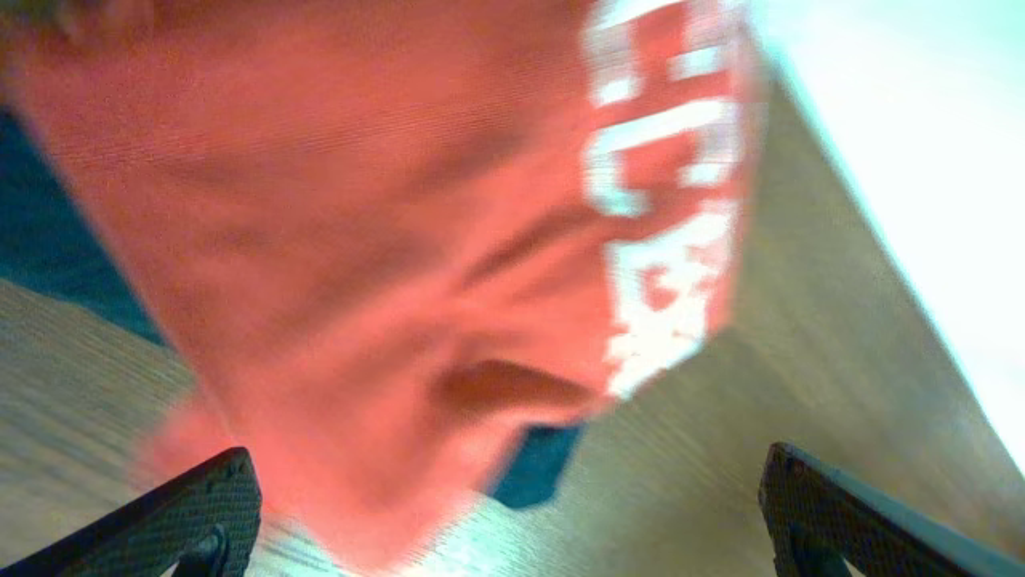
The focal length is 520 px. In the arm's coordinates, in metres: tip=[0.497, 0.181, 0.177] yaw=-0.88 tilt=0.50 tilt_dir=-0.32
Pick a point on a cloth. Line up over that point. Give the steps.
Cloth: at (407, 191)
Where the gripper would land: (415, 361)
Gap right in the picture ≈ -0.003 m
Gap up in the picture ≈ 0.051 m
Picture right, in the arm's axes = (cos(yaw), sin(yaw)) = (cos(-0.88), sin(-0.88)) = (0.637, -0.771)
Picture up, in the arm's axes = (-sin(yaw), cos(yaw)) = (0.771, 0.637)
Move = gap right × picture right + gap up × picture up = -0.003 × (0.637, -0.771) + 0.051 × (0.771, 0.637) = (0.037, 0.035) m
Goal = tip + move = (0.497, 0.181) + (0.037, 0.035) = (0.534, 0.216) m
Distance to move = √(0.037² + 0.035²) = 0.051 m
Lined up already (within 0.02 m)? 0.051 ≥ 0.02, so no
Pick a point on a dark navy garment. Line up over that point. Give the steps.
Dark navy garment: at (55, 262)
Where the gripper would land: (415, 361)
Gap right in the picture ≈ -0.107 m
Gap up in the picture ≈ 0.025 m
Picture right, in the arm's axes = (cos(yaw), sin(yaw)) = (cos(-0.88), sin(-0.88)) = (0.637, -0.771)
Picture up, in the arm's axes = (-sin(yaw), cos(yaw)) = (0.771, 0.637)
Move = gap right × picture right + gap up × picture up = -0.107 × (0.637, -0.771) + 0.025 × (0.771, 0.637) = (-0.049, 0.098) m
Goal = tip + move = (0.497, 0.181) + (-0.049, 0.098) = (0.448, 0.279) m
Distance to move = √((-0.049)² + 0.098²) = 0.110 m
Lined up already (within 0.02 m)? 0.110 ≥ 0.02, so no
